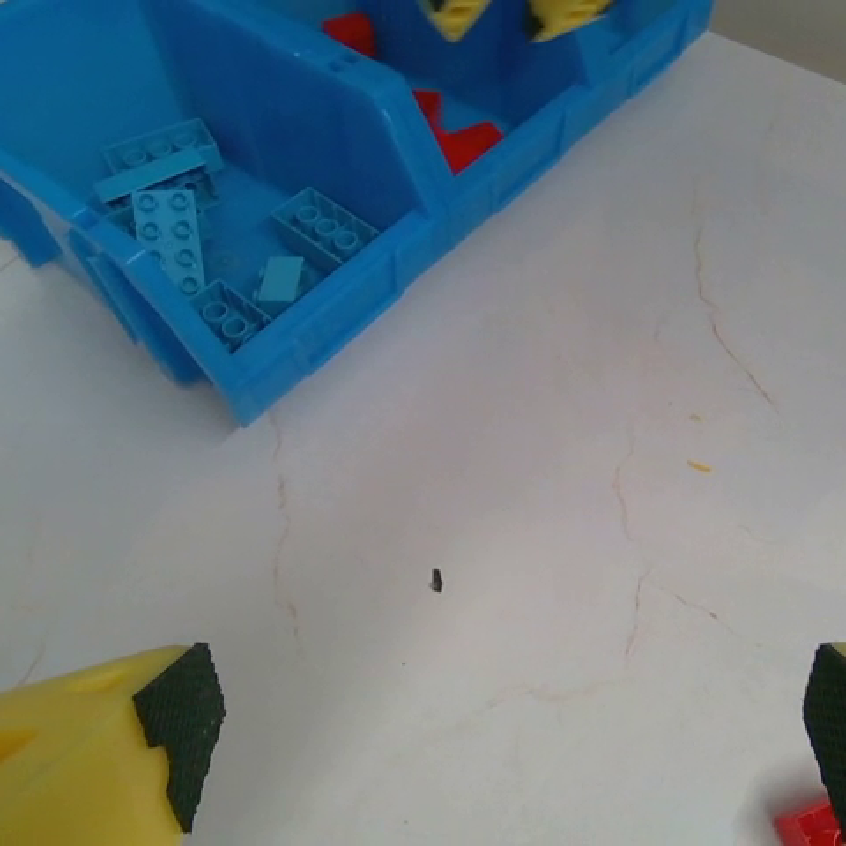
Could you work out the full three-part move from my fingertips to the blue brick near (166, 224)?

Left: 0.184 metres, up: 0.007 metres, forward: 0.313 metres

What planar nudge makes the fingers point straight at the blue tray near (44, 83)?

Left: 0.255 metres, up: 0.076 metres

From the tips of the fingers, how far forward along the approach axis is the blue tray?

Approx. 0.352 metres

